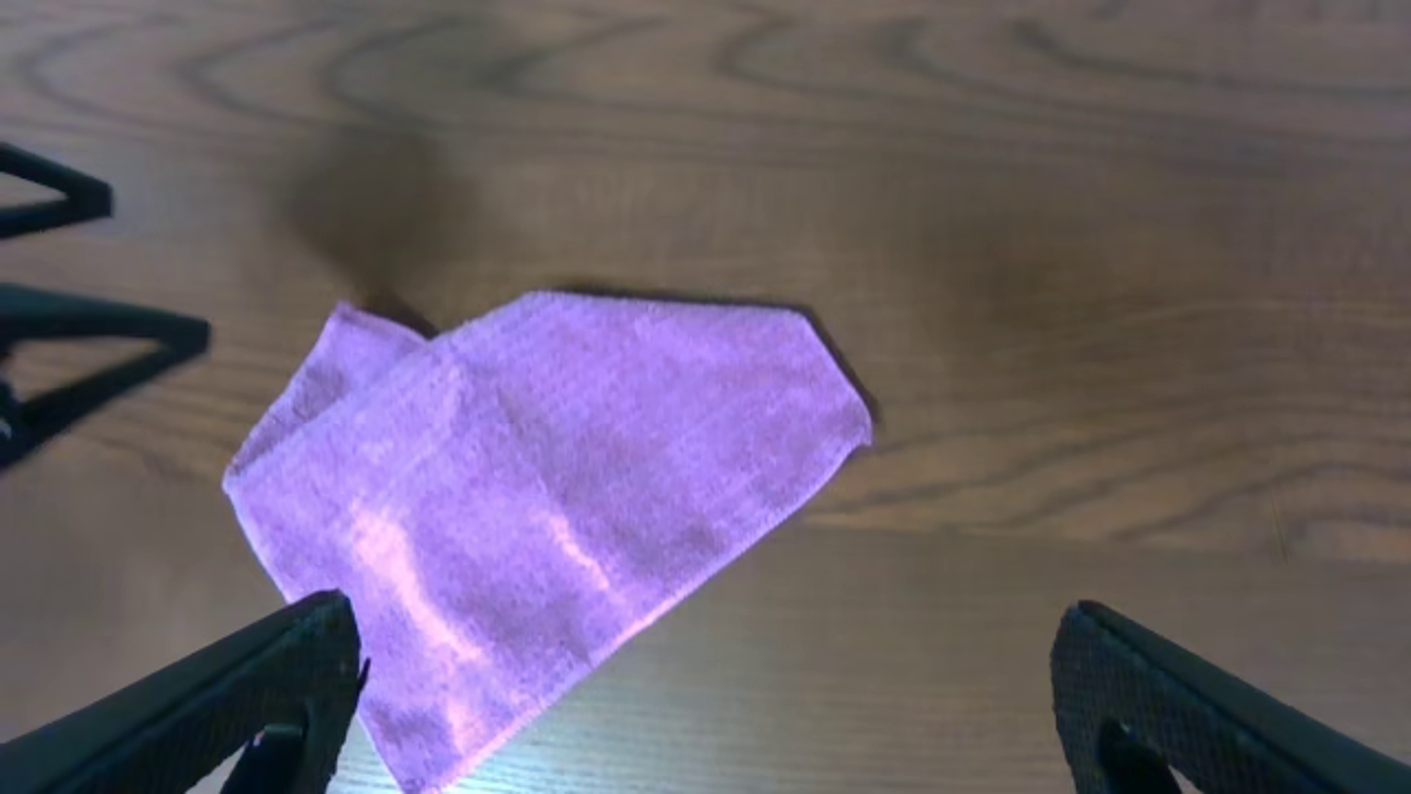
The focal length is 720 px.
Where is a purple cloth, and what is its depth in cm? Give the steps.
Pixel: (508, 475)
Edges: (433, 340), (655, 618)
Apparent span = √((655 − 433)² + (618 − 340)²) = 356 px
Physical span ≈ 16.9 cm
Distance = focal length × physical span / apparent span = 720 × 16.9 / 356 = 34.2 cm
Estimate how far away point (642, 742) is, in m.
0.327
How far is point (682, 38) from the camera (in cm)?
41.4
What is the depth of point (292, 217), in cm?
40.8
